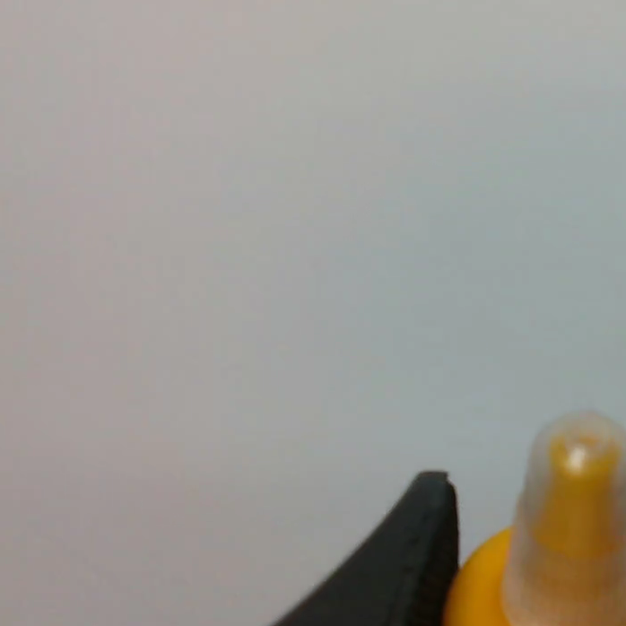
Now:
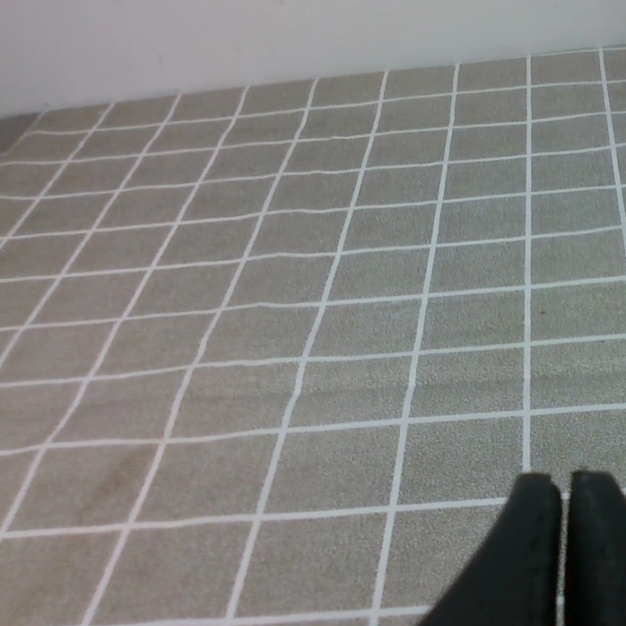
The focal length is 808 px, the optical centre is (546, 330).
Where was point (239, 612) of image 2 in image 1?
out of view
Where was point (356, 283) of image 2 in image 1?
out of view
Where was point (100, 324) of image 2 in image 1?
out of view
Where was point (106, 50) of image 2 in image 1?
out of view
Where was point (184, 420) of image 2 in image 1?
out of view
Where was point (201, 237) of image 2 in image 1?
out of view
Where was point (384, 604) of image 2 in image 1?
out of view
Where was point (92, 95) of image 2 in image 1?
out of view
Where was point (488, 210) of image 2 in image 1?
out of view
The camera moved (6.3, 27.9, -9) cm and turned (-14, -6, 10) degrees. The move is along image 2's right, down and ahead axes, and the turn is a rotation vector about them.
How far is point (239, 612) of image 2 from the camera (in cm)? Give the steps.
In image 1: out of view, so can't triangulate
Depth by eye: about 26.6 cm
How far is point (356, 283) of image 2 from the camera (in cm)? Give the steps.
In image 1: out of view, so can't triangulate
Depth by eye: about 39.0 cm
